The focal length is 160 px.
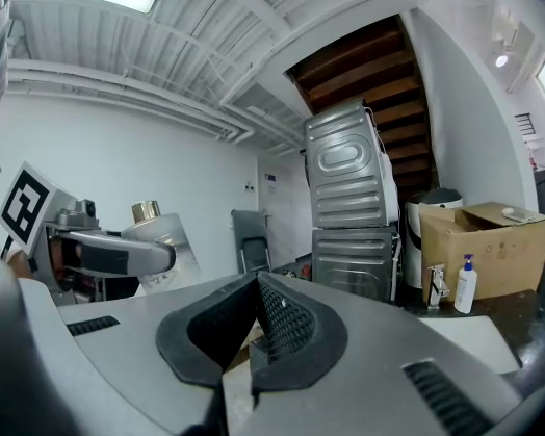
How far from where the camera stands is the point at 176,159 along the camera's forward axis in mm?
1630

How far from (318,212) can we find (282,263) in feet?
7.05

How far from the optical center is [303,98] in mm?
1430

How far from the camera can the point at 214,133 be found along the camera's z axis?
194.6 centimetres

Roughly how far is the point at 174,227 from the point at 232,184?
7.352 feet

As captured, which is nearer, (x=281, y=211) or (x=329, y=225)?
(x=329, y=225)

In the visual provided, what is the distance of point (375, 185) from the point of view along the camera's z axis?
80.5cm

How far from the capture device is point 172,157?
158.8cm

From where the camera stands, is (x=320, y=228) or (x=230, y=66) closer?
(x=320, y=228)

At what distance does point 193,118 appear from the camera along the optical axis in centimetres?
167.2

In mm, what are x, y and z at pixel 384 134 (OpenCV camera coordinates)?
(1377, -948, 1537)

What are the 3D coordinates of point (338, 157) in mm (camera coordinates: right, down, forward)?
(431, -376, 932)

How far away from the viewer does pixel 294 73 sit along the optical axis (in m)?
1.27

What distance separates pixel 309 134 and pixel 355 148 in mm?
358

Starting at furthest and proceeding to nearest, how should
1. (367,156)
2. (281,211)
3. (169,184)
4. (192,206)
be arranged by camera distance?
1. (281,211)
2. (192,206)
3. (169,184)
4. (367,156)

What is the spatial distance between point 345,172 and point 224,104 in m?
1.51

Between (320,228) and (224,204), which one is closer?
(320,228)

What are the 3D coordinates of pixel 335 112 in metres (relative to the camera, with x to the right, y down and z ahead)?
(0.451, -0.705, 0.908)

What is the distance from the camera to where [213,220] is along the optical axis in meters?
2.00

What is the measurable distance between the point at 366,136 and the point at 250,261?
1903 mm

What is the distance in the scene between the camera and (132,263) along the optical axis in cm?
9.9

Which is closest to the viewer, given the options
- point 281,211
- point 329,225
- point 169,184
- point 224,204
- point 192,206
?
point 329,225

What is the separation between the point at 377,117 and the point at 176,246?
2113mm
